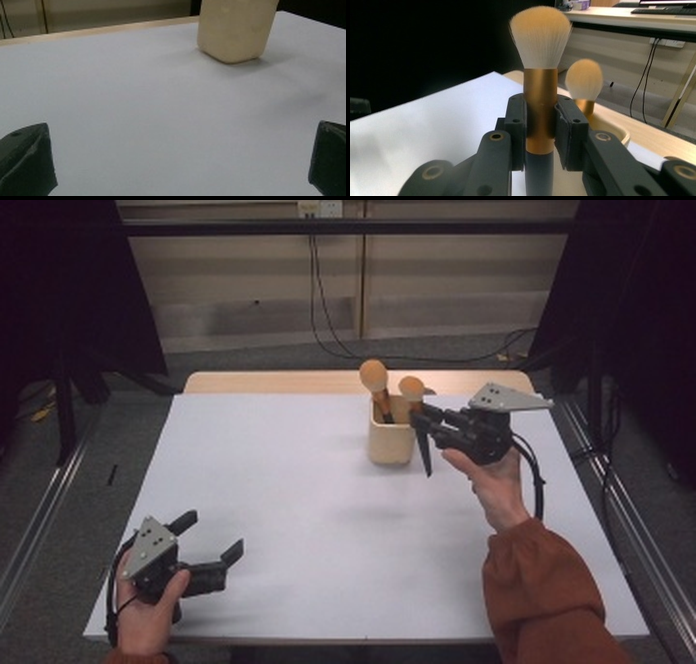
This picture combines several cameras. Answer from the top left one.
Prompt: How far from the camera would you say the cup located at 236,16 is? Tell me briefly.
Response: The cup located at 236,16 sits 35.7 cm from the camera.

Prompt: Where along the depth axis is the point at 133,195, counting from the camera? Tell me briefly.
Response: Seen from the camera, the point at 133,195 lies at a depth of 18.6 cm.

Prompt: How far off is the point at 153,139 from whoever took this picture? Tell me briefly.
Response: In camera coordinates, the point at 153,139 has a depth of 23.9 cm.

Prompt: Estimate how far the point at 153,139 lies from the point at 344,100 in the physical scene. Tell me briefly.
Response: Taking depth into account, the point at 344,100 and the point at 153,139 are 24.1 cm apart.

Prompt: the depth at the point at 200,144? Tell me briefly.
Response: In this image, the depth of the point at 200,144 is roughly 24.0 cm.

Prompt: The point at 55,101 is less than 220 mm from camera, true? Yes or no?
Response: no

